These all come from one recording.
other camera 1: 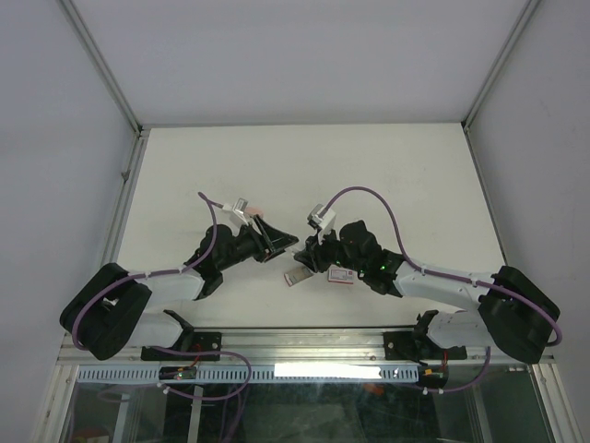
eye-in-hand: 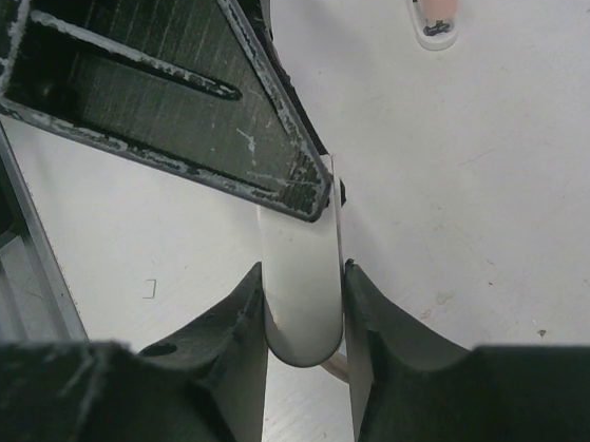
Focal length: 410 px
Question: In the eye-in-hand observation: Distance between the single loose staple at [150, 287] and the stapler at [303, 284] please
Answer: Looks like 7.6 inches.

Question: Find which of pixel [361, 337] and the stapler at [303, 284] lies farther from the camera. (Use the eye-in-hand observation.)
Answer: I think the stapler at [303, 284].

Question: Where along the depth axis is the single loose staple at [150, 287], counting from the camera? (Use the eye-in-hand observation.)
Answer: The single loose staple at [150, 287] sits about 11.0 inches away.

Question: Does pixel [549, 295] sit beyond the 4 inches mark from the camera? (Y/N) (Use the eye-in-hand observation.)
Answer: Y

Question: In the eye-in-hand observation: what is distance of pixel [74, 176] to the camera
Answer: 12.9 inches.

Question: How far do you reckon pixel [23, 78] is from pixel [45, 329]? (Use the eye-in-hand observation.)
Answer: Approximately 9.8 inches.

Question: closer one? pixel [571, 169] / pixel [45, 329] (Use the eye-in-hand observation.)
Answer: Pixel [571, 169] is the nearer one.

